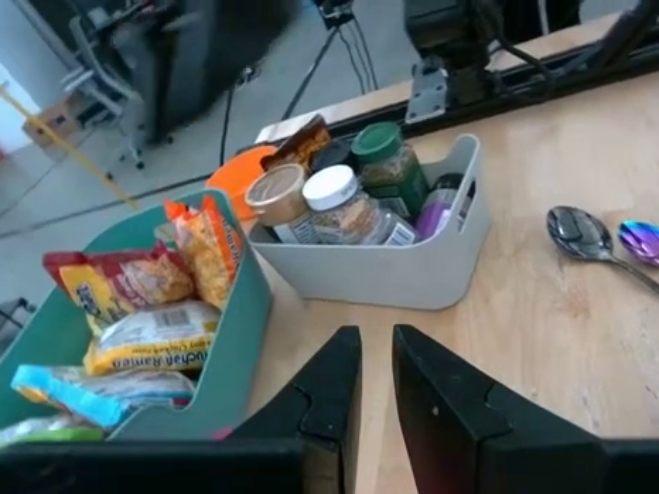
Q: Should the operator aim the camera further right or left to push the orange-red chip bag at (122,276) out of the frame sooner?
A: right
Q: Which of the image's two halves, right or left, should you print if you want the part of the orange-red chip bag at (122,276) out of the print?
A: right
